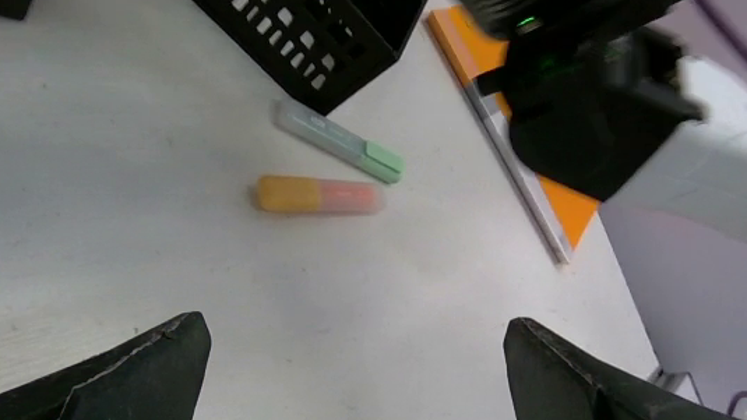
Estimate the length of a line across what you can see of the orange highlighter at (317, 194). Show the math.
Physical span ~ 2.4 cm
Opposite edges: (317, 213), (318, 178)
Apparent span = sqrt((318 - 317)**2 + (213 - 178)**2) = 35 px
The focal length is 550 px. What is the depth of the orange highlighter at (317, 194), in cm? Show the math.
Distance from the camera = focal length * physical span / apparent span = 550 * 2.4 / 35 = 37.7 cm
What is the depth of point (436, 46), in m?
0.591
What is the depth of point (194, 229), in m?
0.323
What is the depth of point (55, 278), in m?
0.263
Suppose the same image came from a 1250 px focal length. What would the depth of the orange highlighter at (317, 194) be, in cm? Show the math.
Distance from the camera = focal length * physical span / apparent span = 1250 * 2.4 / 35 = 85.7 cm
